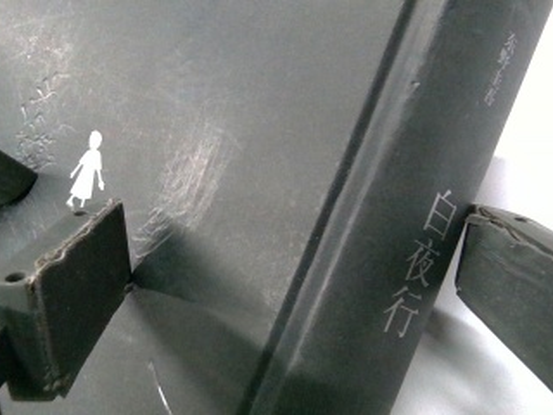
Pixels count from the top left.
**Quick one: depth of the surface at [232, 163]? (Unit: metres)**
0.085

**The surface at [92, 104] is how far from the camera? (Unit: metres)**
0.112

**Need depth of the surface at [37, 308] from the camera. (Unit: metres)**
0.058

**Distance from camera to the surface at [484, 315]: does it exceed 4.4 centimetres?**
yes

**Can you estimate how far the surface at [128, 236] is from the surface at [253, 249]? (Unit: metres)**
0.034

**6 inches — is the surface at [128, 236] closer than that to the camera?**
yes

